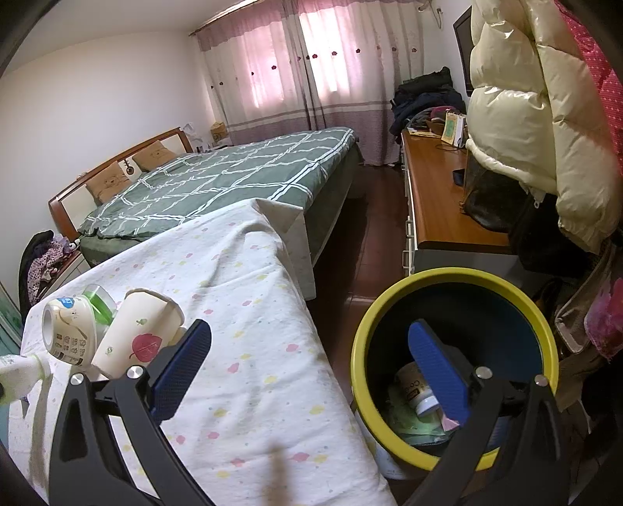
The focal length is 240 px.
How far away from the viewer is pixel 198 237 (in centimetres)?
31.3

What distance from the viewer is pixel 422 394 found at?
0.270m

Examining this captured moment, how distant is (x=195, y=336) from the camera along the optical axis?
0.302ft

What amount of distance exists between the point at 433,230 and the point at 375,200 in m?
1.631

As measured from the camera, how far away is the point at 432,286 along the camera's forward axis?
26.4 cm

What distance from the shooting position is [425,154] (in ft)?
3.457

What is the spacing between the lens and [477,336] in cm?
25.9

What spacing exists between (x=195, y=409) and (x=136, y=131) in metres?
2.998

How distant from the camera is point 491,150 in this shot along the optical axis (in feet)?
0.772

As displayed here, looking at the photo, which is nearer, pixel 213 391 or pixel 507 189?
pixel 213 391

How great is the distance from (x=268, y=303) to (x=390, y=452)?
16.9 cm

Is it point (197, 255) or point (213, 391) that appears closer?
point (213, 391)

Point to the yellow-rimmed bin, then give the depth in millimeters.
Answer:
(453, 278), 256 millimeters

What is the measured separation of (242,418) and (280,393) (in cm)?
3.3

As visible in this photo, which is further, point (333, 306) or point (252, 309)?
point (333, 306)

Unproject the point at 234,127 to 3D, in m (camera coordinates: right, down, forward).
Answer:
(-1.043, -1.788, 2.895)

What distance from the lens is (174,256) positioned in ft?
0.978

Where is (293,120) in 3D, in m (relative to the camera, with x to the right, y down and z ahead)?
(-0.191, -1.687, 2.638)
